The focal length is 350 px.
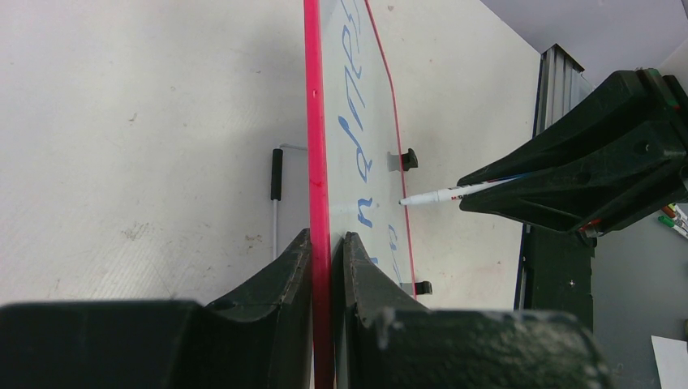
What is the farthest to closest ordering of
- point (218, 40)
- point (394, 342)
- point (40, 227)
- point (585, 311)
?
point (585, 311), point (218, 40), point (40, 227), point (394, 342)

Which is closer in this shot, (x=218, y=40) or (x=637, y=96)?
(x=637, y=96)

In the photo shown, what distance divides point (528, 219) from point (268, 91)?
0.925 feet

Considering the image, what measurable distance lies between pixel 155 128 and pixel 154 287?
14.1 cm

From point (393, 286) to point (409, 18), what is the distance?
53.2 centimetres

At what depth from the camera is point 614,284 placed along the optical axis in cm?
58.2

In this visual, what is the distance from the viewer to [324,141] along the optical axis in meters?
0.135

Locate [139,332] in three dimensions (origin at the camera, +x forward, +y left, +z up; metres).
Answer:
(0.033, 0.019, -0.013)

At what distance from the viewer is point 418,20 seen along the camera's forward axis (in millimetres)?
531

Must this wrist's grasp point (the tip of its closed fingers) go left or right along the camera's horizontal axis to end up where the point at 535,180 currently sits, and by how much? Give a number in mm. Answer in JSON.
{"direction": "right", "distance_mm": 130}

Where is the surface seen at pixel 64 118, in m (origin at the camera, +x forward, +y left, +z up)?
(0.286, 0.229, 0.066)

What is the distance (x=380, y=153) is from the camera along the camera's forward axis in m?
0.269

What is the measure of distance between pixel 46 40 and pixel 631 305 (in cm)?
85.9

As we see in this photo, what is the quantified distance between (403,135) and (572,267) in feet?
1.127

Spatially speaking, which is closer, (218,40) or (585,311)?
(218,40)

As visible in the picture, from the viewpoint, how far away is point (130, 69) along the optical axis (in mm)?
320

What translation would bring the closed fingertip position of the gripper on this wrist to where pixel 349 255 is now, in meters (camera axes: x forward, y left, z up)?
(-0.037, -0.007, -0.001)

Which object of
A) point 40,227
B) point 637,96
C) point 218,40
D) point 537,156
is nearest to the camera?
point 637,96

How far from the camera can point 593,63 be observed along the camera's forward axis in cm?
72.2

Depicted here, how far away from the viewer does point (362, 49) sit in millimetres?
250

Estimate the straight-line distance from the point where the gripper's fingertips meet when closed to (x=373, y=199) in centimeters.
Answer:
7.8

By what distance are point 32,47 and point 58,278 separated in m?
0.193

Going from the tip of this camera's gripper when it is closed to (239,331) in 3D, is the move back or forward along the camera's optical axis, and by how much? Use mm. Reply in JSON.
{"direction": "back", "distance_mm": 105}

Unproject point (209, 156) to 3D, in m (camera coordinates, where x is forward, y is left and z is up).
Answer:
(0.332, 0.125, 0.040)

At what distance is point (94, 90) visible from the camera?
0.302 m

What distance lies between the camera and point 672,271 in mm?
682

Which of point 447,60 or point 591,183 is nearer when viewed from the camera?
point 591,183
